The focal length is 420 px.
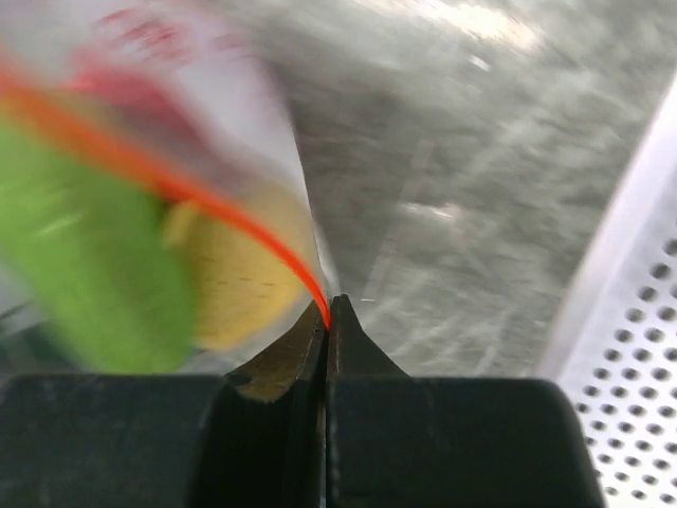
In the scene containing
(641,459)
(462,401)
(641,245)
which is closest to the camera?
(462,401)

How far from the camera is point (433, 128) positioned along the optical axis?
0.708 ft

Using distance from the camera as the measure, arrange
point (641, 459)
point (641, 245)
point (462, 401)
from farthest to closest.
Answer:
point (641, 459), point (641, 245), point (462, 401)

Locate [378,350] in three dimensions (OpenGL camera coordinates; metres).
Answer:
(0.007, -0.022, -0.094)

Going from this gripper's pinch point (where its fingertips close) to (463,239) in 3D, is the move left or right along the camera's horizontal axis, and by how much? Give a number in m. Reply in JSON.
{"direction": "right", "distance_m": 0.069}

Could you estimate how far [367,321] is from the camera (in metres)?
0.272

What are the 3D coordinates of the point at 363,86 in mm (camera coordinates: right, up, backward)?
(9, 90, -226)

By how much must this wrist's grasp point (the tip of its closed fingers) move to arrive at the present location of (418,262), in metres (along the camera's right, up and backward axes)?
(0.047, 0.012, -0.094)

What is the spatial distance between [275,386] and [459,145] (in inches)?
6.94

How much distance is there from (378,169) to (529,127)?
81mm

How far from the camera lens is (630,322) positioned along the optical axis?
196 mm

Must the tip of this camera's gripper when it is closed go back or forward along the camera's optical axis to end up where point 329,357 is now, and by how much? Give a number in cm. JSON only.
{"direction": "back", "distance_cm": 5.8}

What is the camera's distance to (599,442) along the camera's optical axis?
0.725 ft

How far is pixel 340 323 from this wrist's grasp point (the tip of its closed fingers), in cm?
3.8

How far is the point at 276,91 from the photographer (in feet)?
0.820

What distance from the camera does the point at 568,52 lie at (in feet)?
0.590

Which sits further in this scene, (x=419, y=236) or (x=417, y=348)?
(x=417, y=348)

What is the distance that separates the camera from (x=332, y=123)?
0.240 m

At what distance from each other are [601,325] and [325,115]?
183 millimetres

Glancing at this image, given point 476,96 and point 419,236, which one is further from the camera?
point 419,236

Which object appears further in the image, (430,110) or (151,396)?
(430,110)

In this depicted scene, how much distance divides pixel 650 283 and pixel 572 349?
0.159ft

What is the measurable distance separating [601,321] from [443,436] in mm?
208

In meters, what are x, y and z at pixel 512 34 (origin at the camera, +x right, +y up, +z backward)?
(0.076, 0.099, -0.187)

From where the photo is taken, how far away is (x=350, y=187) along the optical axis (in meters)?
0.248

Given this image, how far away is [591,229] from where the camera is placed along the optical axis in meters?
0.197

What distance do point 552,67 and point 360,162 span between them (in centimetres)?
10.6
